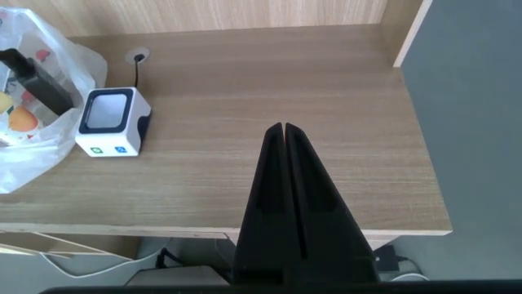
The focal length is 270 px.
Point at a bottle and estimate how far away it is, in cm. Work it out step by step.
Location: (35, 78)
Endpoints: (26, 89), (44, 70)
Apparent size = sqrt((44 - 26)^2 + (89 - 70)^2) = 26 px
Physical size ≈ 4.9 cm
Distance = focal length * physical size / apparent size = 270 * 4.9 / 26 = 50.9 cm
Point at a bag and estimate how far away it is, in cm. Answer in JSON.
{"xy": [29, 158], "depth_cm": 44.3}
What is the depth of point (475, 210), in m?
1.132
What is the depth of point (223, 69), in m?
0.580
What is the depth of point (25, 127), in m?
0.432
